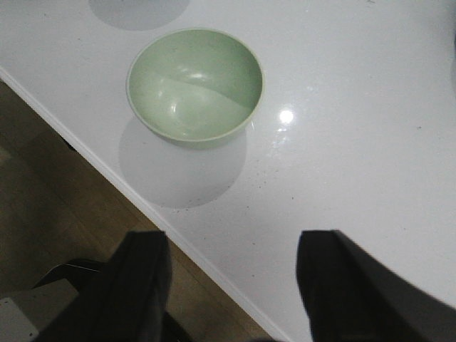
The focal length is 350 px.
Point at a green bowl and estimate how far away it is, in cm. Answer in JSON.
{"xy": [195, 81], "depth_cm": 40.3}
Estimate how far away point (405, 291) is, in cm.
7.7
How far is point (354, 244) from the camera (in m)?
0.10
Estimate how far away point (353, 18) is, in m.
0.45
